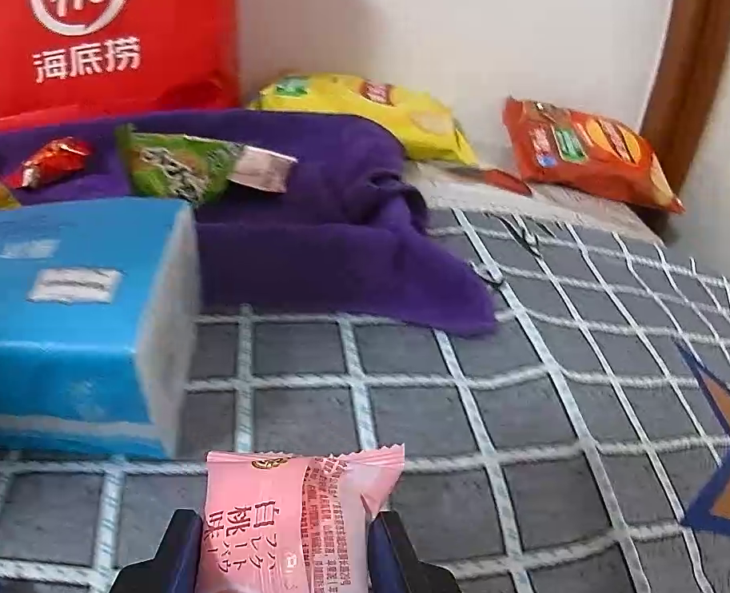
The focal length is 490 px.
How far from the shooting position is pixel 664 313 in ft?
0.90

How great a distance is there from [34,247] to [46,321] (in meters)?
0.04

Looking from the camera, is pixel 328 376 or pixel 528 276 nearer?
pixel 328 376

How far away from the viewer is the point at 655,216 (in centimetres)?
49.9

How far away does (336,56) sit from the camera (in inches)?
17.75

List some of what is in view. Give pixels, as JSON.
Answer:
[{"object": "purple cloth", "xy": [317, 215]}]

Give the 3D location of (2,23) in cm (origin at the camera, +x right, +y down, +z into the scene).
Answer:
(-27.4, -24.8, 28.0)

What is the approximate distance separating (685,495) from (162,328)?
20.7 cm

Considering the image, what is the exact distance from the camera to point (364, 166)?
11.81 inches

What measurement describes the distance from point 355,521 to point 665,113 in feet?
1.92

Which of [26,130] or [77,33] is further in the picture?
[26,130]

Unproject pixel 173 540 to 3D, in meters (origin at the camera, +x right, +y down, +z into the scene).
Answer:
(-0.039, 0.049, 0.087)

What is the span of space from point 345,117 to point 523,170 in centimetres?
17.2

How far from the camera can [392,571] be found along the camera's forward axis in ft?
0.27

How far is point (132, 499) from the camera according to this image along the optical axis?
131 millimetres

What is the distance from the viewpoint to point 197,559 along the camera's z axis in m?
0.09

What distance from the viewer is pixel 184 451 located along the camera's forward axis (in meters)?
0.15

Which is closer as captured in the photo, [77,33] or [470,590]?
[470,590]
